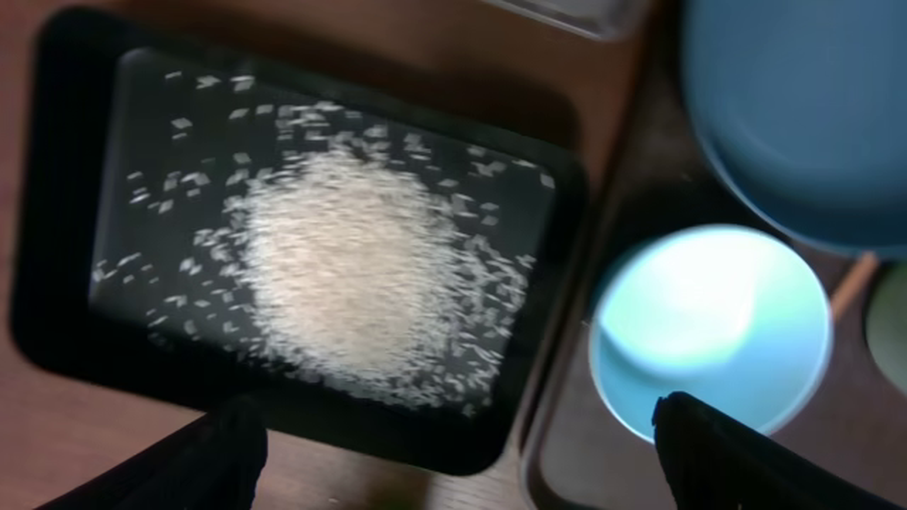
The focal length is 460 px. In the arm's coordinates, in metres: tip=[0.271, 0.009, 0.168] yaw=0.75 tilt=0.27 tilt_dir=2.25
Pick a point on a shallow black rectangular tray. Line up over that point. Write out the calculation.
Shallow black rectangular tray: at (87, 346)
Where the gripper would land: (450, 259)
Error right in the image ≈ -0.212 m
Error up in the image ≈ -0.051 m
Image right, in the arm's axes = (cos(yaw), sin(yaw)) = (cos(0.75), sin(0.75)) = (0.732, 0.682)
Image up, in the arm's axes = (-sin(yaw), cos(yaw)) = (-0.682, 0.732)
Move = error right × image right + error up × image up = -0.212 × (0.732, 0.682) + (-0.051) × (-0.682, 0.732) = (-0.120, -0.182) m
Goal = tip + move = (0.271, 0.009) + (-0.120, -0.182) = (0.151, -0.173) m
Distance to move = √((-0.120)² + (-0.182)²) = 0.218 m
Lined up to begin with (within 0.02 m)? 0.218 ≥ 0.02, so no
